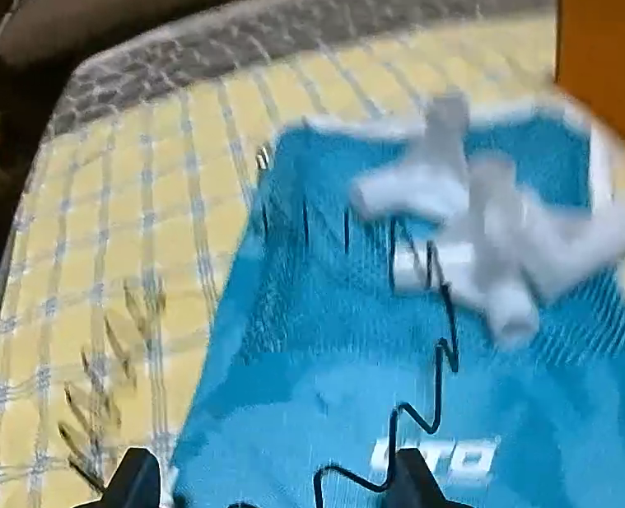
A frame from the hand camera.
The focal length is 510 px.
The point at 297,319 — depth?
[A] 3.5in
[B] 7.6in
B
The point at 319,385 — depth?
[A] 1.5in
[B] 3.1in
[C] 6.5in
C
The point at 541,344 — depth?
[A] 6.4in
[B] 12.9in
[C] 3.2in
A
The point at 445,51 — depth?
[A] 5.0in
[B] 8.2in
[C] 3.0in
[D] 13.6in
D
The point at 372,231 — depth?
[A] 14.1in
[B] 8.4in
B
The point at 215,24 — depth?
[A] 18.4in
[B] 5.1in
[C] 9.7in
A
